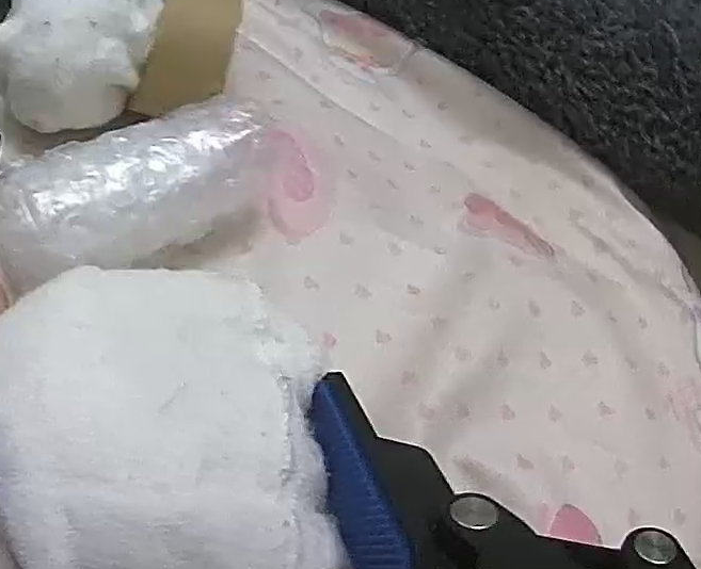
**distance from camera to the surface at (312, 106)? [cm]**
19.4

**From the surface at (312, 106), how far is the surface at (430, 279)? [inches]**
2.7

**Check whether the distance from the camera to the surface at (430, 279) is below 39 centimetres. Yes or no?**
yes

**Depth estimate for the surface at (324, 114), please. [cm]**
19.4

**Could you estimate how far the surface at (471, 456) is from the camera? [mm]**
140

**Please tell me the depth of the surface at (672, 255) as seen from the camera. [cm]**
18.1

